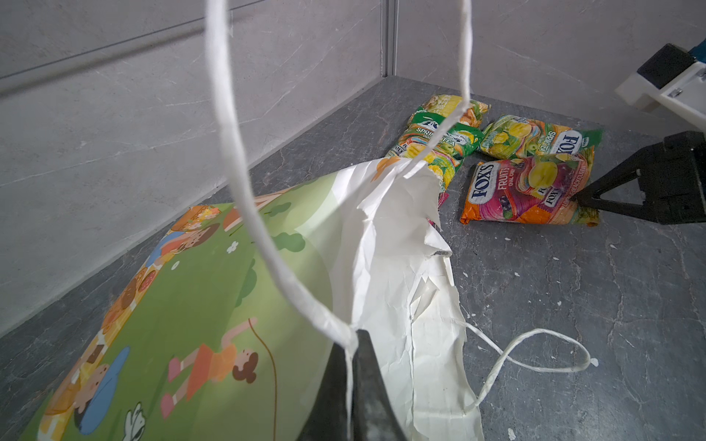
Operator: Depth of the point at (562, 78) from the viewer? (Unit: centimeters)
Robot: 53.9
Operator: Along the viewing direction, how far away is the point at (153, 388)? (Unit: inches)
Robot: 4.9
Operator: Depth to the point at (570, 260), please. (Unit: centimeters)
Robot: 31.5
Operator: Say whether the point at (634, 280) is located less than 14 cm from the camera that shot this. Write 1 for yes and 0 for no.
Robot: 0
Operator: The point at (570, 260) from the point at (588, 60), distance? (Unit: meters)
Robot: 0.438
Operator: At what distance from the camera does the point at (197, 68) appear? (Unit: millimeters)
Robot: 390
